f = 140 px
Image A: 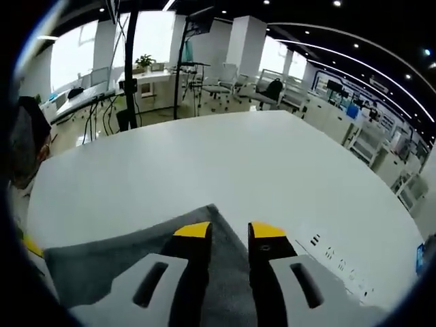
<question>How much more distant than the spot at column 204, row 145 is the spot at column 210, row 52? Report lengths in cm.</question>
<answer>About 315.3cm further away.</answer>
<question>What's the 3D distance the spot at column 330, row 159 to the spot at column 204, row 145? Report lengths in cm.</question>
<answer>Roughly 43.1cm in a straight line.</answer>
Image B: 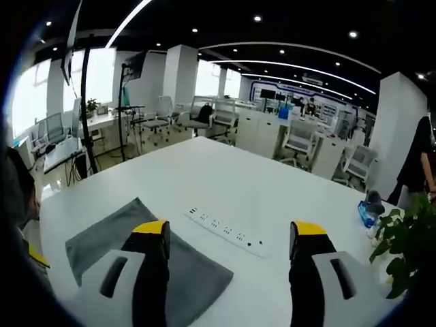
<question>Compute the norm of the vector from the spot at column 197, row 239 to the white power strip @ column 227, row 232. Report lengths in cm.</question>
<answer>My estimate is 8.7cm.</answer>
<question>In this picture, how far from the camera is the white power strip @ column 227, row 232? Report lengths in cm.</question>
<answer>36.8cm from the camera.</answer>
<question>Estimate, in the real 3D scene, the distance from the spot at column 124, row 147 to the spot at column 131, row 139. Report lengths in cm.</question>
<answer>~42.1cm</answer>
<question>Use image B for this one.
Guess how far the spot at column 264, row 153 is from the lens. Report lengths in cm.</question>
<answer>It's 260.5cm away.</answer>
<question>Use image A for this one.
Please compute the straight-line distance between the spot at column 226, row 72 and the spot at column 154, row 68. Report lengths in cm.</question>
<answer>My estimate is 151.1cm.</answer>
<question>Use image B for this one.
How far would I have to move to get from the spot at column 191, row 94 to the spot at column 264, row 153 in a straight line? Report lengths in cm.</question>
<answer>Just about 318.6cm.</answer>
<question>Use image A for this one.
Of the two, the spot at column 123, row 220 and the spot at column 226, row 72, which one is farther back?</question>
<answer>the spot at column 226, row 72</answer>
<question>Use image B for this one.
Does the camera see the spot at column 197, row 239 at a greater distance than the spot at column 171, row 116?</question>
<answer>nope</answer>
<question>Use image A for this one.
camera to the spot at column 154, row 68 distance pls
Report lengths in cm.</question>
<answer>202.4cm or so.</answer>
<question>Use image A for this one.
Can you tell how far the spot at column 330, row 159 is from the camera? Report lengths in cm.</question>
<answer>41.7cm, roughly.</answer>
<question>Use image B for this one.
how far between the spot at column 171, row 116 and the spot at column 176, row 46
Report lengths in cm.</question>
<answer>Best guess: 243.4cm.</answer>
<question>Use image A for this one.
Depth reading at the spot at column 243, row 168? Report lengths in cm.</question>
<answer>That's 31.0cm.</answer>
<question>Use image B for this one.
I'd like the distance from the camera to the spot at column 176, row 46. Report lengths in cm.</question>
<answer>It's roughly 320.2cm from the lens.</answer>
